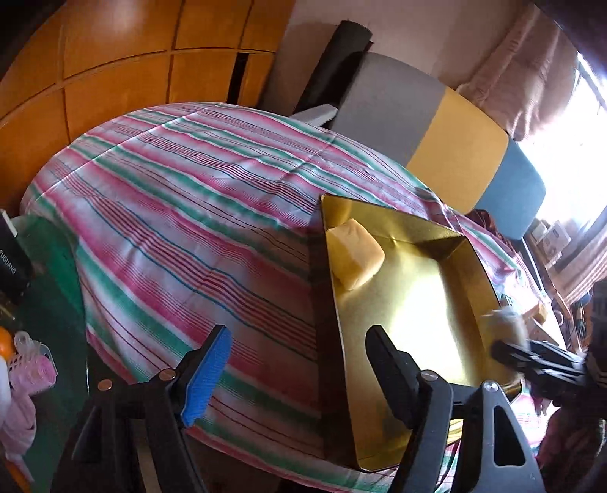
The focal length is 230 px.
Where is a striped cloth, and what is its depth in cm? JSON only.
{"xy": [184, 209], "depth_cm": 26.1}
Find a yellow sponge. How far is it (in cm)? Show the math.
Position in the image: (357, 257)
Edges: (332, 228), (370, 277)
Size in the image = sqrt((370 - 332)^2 + (277 - 228)^2) = 62 px
Real size: about 6.9 cm
Distance = focal length * real size / size in the image = 230 * 6.9 / 62 = 25.6 cm
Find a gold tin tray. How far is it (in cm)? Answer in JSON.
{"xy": [428, 295], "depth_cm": 28.9}
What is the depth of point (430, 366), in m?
0.222
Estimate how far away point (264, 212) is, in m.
0.296
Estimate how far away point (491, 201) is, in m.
0.787
